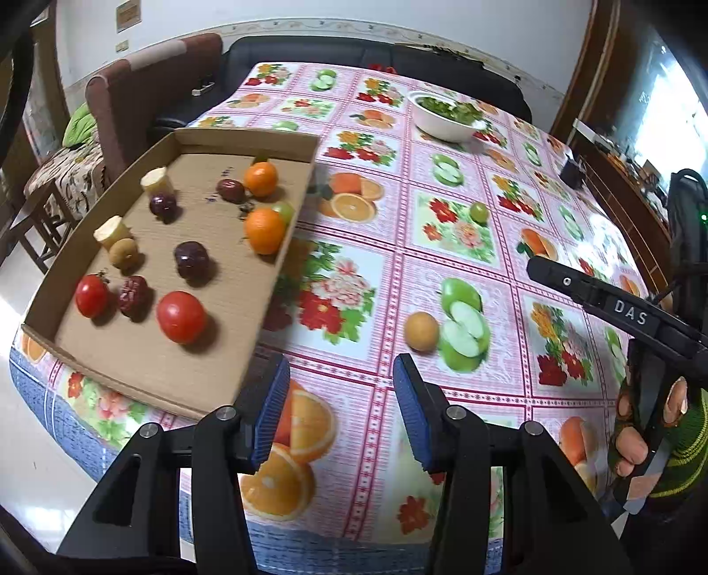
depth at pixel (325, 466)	13 centimetres
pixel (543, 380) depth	17 centimetres
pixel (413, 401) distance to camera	8 centimetres
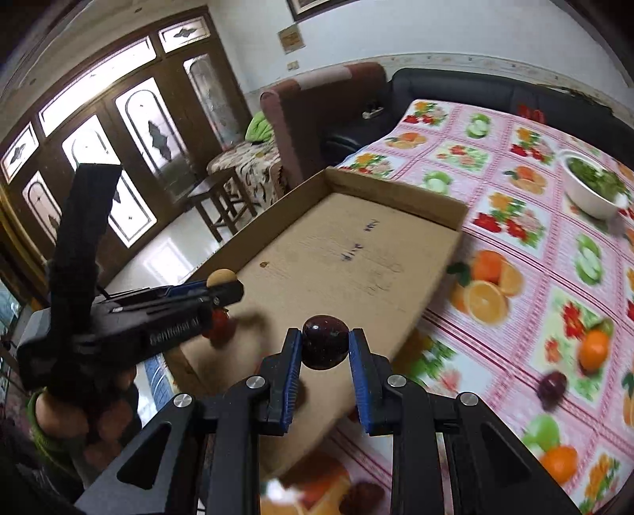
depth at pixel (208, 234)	203 centimetres
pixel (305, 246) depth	28 centimetres
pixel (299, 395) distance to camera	17 centimetres
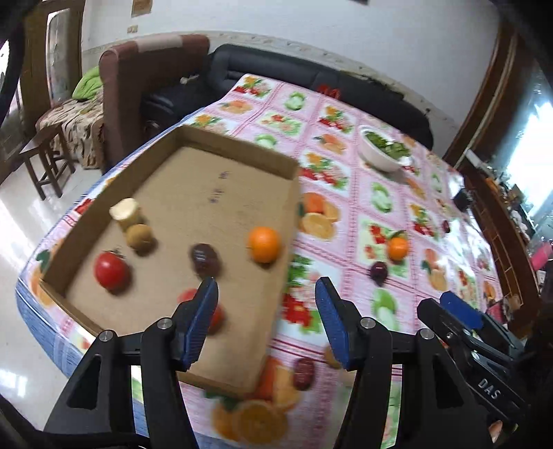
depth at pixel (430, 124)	118 centimetres
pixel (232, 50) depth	119 centimetres
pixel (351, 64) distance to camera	120 centimetres
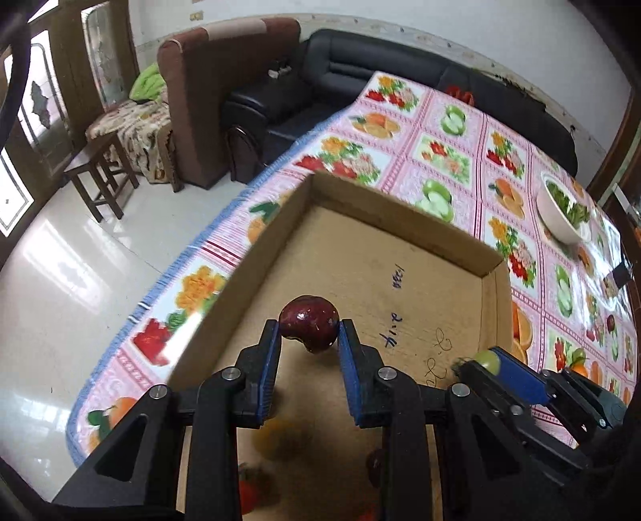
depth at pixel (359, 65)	103 centimetres
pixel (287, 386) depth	15 centimetres
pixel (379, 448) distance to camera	12 centimetres
